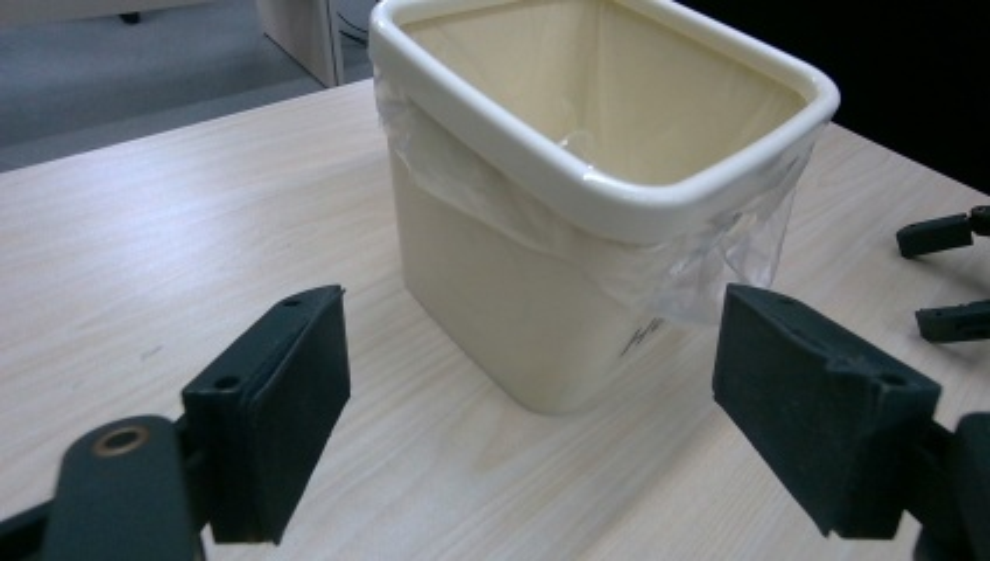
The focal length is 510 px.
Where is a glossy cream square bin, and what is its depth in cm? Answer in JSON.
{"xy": [603, 127], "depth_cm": 31.9}
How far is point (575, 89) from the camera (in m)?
0.32
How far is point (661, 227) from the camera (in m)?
0.15
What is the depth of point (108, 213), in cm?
32.5
